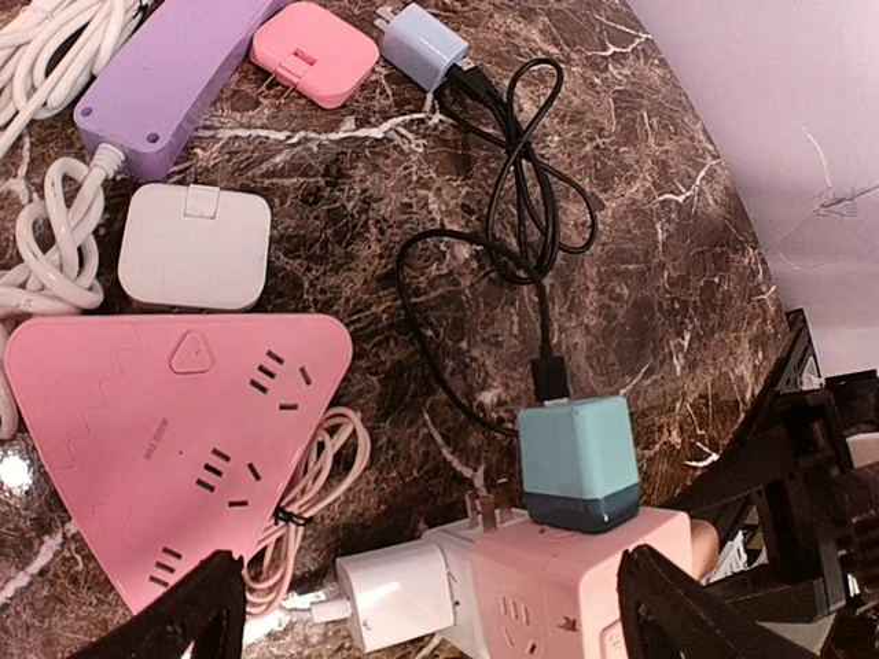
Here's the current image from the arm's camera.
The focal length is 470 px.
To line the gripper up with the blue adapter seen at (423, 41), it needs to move 6 mm to the left.
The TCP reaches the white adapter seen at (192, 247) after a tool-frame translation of 101 mm to the left, 46 mm up and 114 mm forward.
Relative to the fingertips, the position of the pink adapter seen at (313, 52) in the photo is higher.
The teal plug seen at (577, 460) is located 71 mm from the end effector's fingertips.
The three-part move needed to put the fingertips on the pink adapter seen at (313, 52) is 66 mm to the left, 136 mm up and 202 mm forward.
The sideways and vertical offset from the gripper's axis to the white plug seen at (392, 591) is 17 mm to the left and 78 mm down.
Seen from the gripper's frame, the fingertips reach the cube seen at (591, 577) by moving 44 mm to the right, 24 mm down and 16 mm forward.
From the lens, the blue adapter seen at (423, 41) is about 229 mm away.
